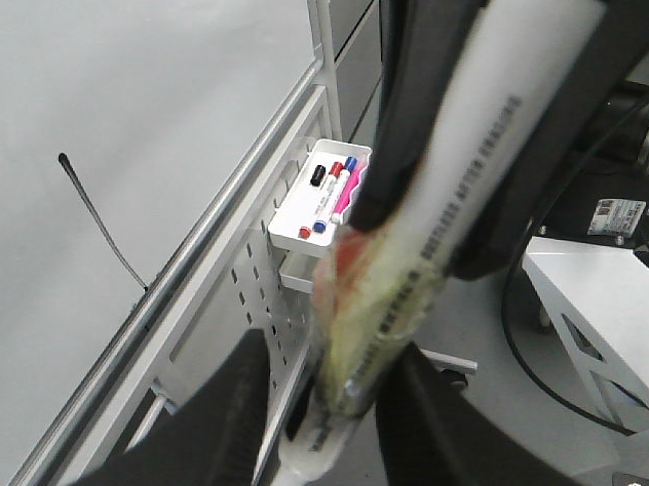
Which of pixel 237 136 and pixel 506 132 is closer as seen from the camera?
pixel 506 132

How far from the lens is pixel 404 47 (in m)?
0.091

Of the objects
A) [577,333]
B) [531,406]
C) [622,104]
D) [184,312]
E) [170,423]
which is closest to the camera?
[170,423]

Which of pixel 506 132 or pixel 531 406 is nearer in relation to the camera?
pixel 506 132

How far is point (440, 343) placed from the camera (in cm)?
132.3

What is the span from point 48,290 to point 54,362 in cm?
5.3

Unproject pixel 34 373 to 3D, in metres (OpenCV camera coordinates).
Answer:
(-0.185, 0.083, 0.329)

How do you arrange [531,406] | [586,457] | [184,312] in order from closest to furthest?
[184,312]
[586,457]
[531,406]

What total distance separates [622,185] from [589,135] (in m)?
0.076

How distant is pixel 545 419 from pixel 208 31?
3.649 feet

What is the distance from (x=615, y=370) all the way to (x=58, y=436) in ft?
1.524

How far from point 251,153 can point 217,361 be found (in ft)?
0.779

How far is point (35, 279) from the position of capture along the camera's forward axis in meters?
0.314

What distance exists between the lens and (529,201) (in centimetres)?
9.0

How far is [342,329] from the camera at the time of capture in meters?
0.096

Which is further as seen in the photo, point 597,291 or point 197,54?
point 597,291

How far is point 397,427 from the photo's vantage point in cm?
9.0

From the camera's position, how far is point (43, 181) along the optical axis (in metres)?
0.304

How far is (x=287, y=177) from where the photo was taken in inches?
26.71

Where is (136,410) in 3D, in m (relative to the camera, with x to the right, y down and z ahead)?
(-0.163, 0.144, 0.447)

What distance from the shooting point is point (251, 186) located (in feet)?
1.892

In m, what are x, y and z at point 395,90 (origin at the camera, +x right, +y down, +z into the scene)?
(0.013, -0.028, 0.092)

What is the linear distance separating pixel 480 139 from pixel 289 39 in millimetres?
549
